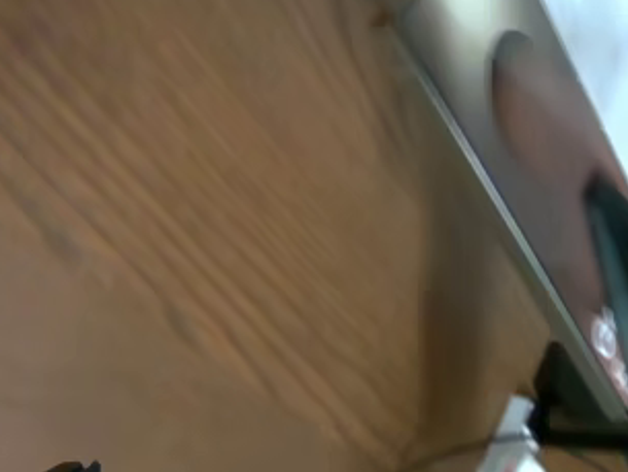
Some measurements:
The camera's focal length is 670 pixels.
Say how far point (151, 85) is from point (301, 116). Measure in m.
approx. 0.105 m
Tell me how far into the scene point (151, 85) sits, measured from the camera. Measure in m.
approx. 0.383 m
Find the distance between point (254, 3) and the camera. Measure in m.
approx. 0.417 m
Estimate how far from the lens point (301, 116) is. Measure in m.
approx. 0.451 m
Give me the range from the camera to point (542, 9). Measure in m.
approx. 0.208 m
